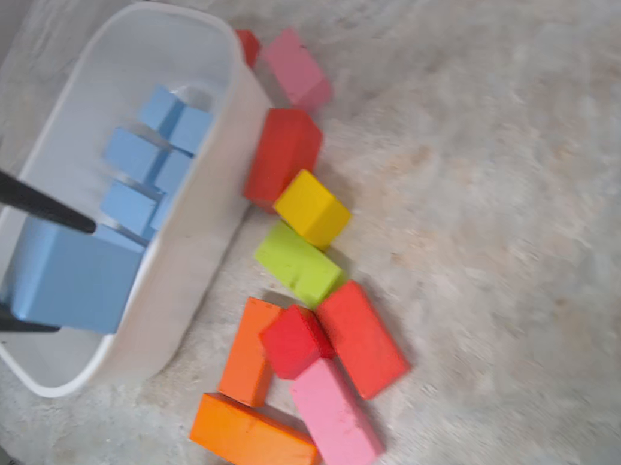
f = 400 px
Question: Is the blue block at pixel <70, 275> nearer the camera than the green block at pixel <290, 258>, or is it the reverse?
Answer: The closer one is the blue block.

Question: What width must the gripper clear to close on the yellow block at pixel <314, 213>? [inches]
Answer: Just about 1.6 in.

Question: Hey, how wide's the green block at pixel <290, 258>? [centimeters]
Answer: Roughly 3.0 cm.

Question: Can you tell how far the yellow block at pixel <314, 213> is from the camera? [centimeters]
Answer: Close to 24.3 cm.

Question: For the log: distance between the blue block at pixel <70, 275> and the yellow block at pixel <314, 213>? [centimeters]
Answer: Roughly 12.9 cm.

